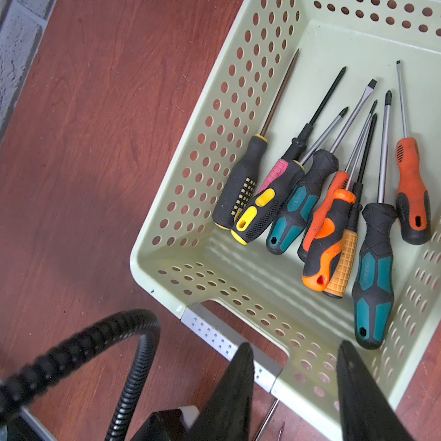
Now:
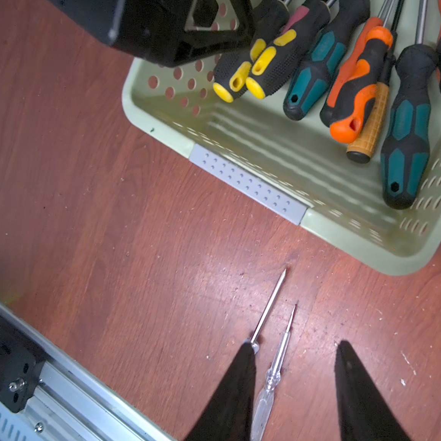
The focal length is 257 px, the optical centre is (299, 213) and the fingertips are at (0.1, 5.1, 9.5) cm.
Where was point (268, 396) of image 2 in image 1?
out of view
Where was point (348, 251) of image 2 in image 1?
[310, 421]
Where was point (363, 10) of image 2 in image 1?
[331, 167]
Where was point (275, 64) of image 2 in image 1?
[255, 222]
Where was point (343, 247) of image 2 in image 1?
[307, 418]
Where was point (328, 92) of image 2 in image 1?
[304, 234]
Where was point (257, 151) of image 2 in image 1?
[246, 274]
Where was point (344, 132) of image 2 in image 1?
[313, 285]
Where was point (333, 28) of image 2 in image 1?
[305, 183]
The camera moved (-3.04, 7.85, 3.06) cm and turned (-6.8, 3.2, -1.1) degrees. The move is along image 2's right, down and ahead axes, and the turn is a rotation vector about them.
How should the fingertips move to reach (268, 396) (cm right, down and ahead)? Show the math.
In image 1: out of view, so can't triangulate
Estimated depth ≈ 22.6 cm
Right of the camera ≈ -2.7 cm
Down from the camera ≈ 15.1 cm
From the fingertips = (right, down, depth) - fingertips = (-2.7, 15.1, 22.6) - (0.1, 5.1, 9.5) = (-2.8, 10.0, 13.1) cm
Between the fingers? no
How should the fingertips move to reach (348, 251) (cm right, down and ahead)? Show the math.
In image 1: (310, 421)
Lens distortion: small, but non-square pixels can throw off triangulation
Estimated depth ≈ 13.2 cm
Right of the camera ≈ 2.5 cm
Down from the camera ≈ 1.8 cm
From the fingertips = (right, down, depth) - fingertips = (2.5, 1.8, 13.2) - (0.1, 5.1, 9.5) = (2.4, -3.3, 3.7) cm
Between the fingers? no
